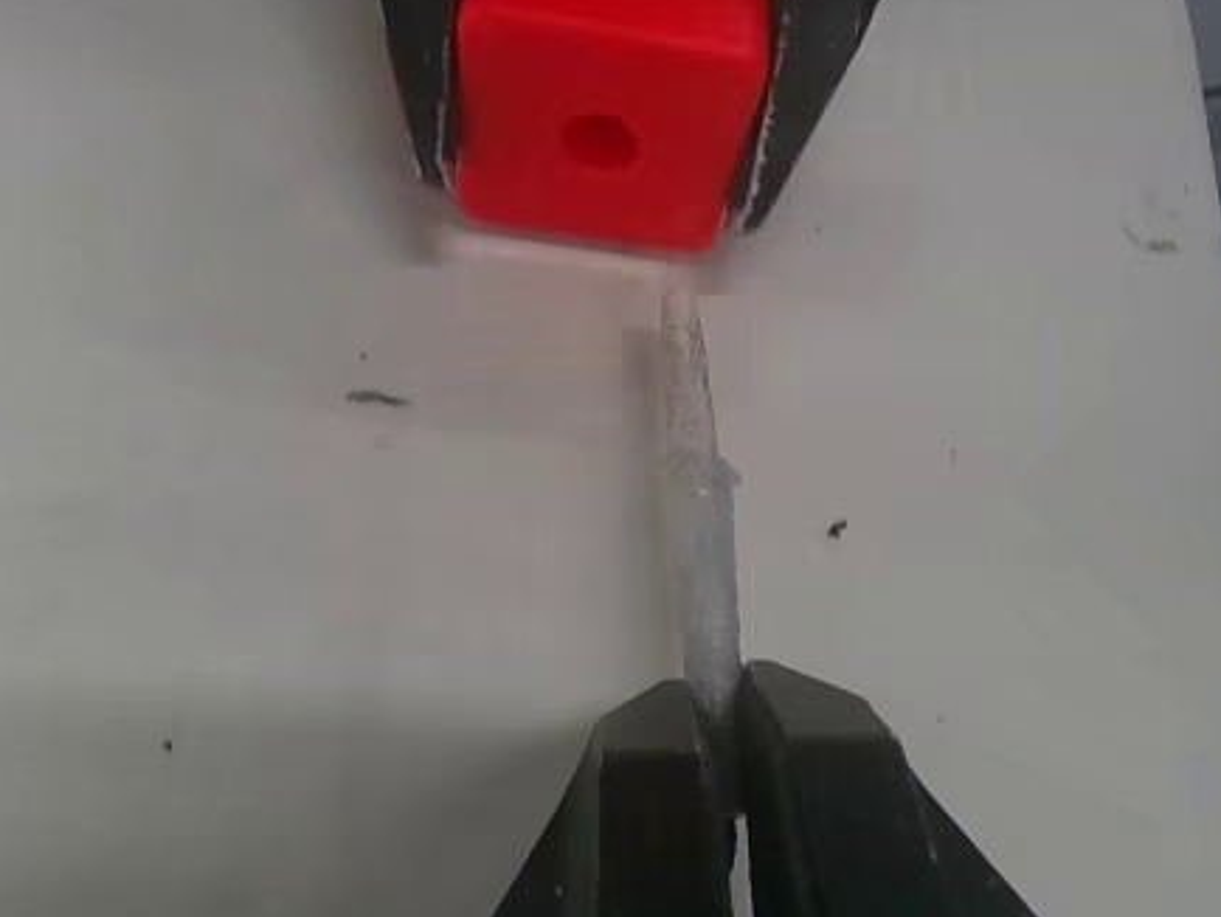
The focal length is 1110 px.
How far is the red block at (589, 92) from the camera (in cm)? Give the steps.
Physical size ≈ 2.8 cm
Opposite edges: (459, 92), (761, 92)
Size in the image = 761 - 459 = 302 px
Distance from the camera = focal length · physical size / size in the image = 1110 · 2.8 / 302 = 10.3 cm
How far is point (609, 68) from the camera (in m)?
0.100
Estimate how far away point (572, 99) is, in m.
0.103
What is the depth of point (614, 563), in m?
0.113
